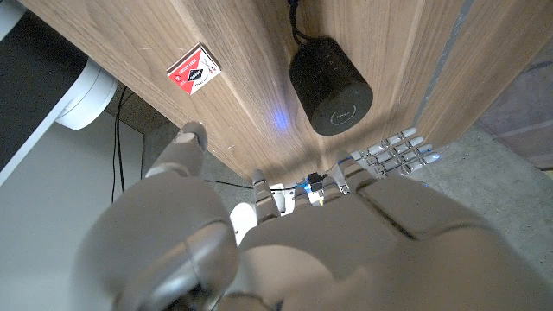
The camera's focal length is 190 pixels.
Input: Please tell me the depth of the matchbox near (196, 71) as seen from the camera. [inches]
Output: The image puts the matchbox near (196, 71) at a depth of 9.1in.
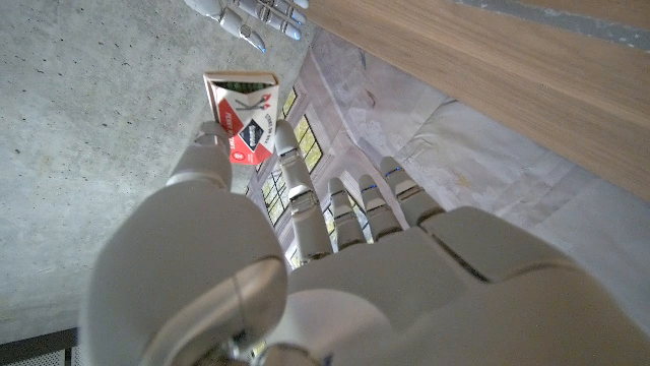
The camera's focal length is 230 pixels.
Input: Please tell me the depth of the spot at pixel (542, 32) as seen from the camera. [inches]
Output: The image puts the spot at pixel (542, 32) at a depth of 8.1in.
